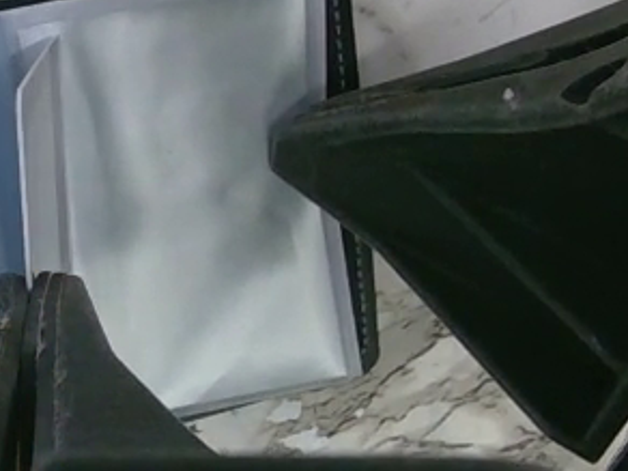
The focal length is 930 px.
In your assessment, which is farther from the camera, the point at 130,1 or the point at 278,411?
the point at 278,411

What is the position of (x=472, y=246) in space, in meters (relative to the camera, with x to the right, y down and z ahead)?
(0.026, 0.002, 0.172)

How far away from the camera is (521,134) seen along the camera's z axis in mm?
148

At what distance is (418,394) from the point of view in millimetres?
249

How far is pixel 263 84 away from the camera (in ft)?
0.64

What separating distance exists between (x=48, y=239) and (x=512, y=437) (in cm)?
14.4

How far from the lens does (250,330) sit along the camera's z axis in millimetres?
217

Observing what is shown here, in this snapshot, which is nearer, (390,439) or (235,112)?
(235,112)

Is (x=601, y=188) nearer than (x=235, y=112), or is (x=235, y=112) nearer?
(x=601, y=188)

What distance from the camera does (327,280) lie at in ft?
0.73

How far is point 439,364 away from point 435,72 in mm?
96

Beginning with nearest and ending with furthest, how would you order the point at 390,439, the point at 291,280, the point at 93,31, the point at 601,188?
the point at 601,188
the point at 93,31
the point at 291,280
the point at 390,439

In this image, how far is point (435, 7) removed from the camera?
0.21 metres

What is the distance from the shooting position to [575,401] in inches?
6.57

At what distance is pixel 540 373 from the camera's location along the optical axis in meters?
0.17

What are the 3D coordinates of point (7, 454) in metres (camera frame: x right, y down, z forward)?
(-0.026, 0.019, 0.078)

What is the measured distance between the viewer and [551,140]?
0.480ft

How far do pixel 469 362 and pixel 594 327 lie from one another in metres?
0.10

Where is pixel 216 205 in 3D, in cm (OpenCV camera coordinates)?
(-2.1, -0.6, 20.2)

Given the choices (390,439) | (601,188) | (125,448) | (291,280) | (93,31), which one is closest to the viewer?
(125,448)

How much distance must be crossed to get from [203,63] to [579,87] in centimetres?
7.9

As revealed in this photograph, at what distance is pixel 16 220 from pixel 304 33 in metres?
0.07

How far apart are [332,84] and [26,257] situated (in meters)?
0.07
